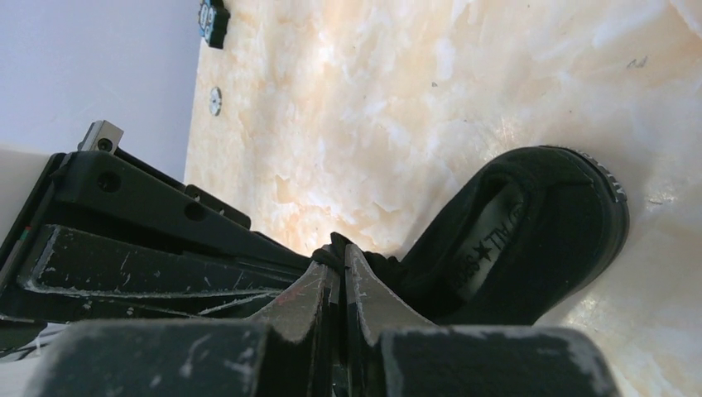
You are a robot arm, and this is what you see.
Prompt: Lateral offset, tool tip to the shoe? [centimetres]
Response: 6.4 cm right

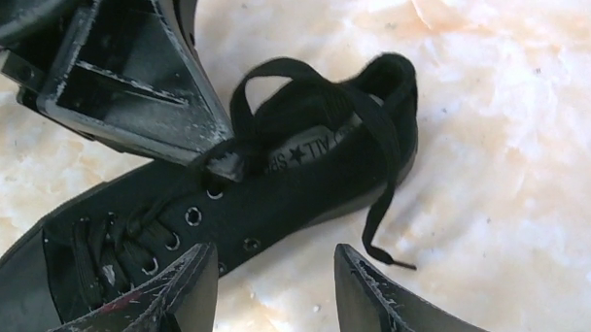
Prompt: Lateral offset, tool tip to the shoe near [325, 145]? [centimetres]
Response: 2.2 cm right

